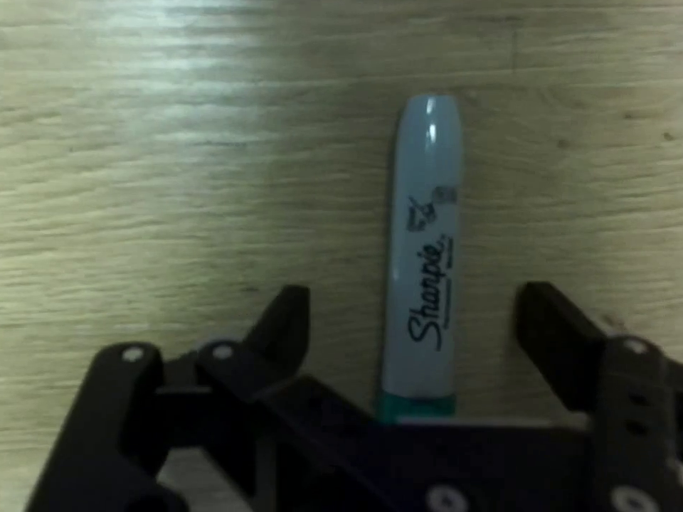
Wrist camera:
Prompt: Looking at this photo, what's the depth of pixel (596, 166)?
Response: Pixel (596, 166) sits about 0.172 m away.

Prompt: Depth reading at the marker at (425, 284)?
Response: I'd say 0.155 m.

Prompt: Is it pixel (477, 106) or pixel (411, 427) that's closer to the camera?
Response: Pixel (411, 427) is nearer.

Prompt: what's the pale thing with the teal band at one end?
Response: a Sharpie marker

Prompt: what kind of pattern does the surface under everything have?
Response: wood grain

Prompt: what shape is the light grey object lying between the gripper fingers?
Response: long, thin cylinder with a rounded end

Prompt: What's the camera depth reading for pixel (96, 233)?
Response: That's 0.148 m.

